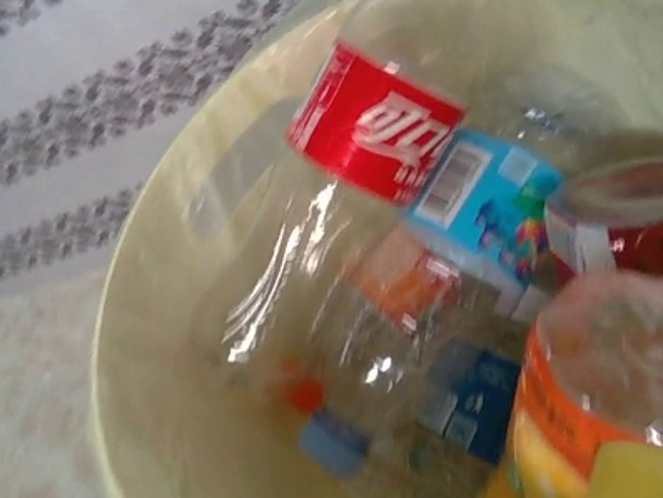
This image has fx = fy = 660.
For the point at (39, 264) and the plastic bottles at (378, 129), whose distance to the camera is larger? point at (39, 264)
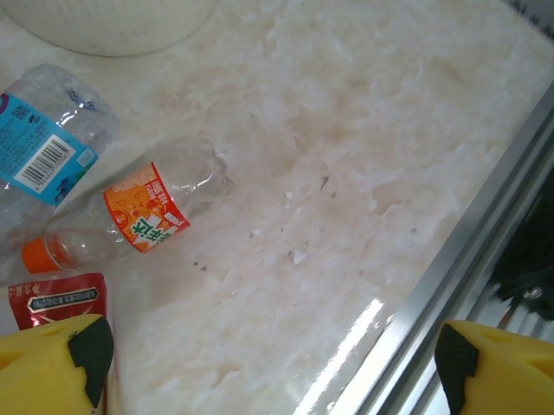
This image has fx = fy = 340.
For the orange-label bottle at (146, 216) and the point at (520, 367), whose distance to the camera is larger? orange-label bottle at (146, 216)
